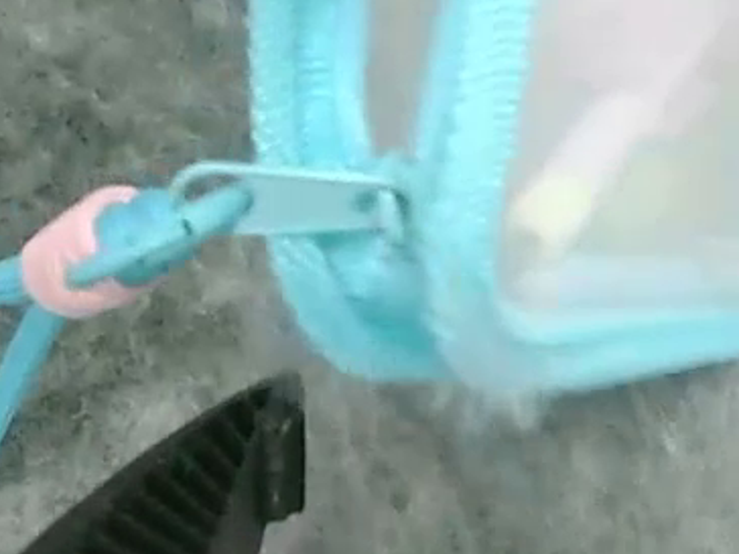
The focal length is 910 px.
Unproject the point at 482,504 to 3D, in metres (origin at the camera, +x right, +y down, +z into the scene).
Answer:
(0.027, 0.054, 0.220)

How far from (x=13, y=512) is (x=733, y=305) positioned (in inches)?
7.21

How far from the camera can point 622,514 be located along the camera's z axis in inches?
9.21

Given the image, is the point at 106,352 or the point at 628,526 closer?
the point at 106,352

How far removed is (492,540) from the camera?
22.0 cm

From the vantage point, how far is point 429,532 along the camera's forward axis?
21.4cm

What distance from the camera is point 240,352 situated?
0.202m

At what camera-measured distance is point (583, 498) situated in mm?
230

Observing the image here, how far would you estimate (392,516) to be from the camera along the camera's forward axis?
8.32 inches

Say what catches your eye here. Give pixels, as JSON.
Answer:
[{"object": "pink bead", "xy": [80, 252]}, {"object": "zipper slider", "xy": [303, 193]}]

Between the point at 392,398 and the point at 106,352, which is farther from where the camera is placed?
the point at 392,398

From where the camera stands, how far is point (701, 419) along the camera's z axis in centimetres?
24.6

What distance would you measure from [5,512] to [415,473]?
88mm

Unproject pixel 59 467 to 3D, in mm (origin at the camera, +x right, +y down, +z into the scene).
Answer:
(-62, 38, 187)

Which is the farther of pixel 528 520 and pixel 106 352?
pixel 528 520

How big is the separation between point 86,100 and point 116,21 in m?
0.019

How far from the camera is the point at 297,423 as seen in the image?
121 mm

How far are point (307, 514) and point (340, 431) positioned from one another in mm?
19
